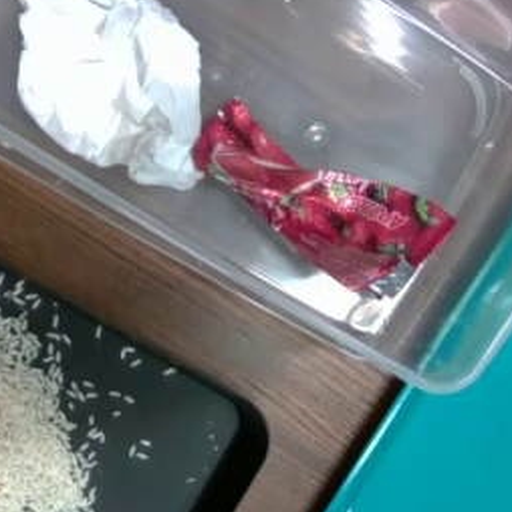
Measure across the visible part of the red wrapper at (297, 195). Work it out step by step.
Real span ≈ 12.2 cm
Opposite edges: (197, 143), (420, 260)
Span in the image = sqrt((420 - 197)^2 + (260 - 143)^2) = 252 px
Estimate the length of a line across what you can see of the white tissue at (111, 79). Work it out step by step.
Real span ≈ 8.4 cm
Opposite edges: (20, 82), (199, 77)
Span in the image = sqrt((199 - 20)^2 + (82 - 77)^2) = 179 px
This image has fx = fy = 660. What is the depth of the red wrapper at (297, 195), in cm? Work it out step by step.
Depth = focal length * real span / span in the image = 660 * 12.2 / 252 = 32.0 cm
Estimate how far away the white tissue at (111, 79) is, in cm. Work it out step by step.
Depth = focal length * real span / span in the image = 660 * 8.4 / 179 = 31.0 cm
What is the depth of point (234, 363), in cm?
36.3
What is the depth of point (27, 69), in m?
0.296
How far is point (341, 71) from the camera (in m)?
0.348
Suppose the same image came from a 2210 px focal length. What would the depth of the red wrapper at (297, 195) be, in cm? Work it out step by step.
Depth = focal length * real span / span in the image = 2210 * 12.2 / 252 = 107.0 cm
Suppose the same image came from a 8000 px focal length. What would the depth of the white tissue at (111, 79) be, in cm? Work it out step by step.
Depth = focal length * real span / span in the image = 8000 * 8.4 / 179 = 375.4 cm
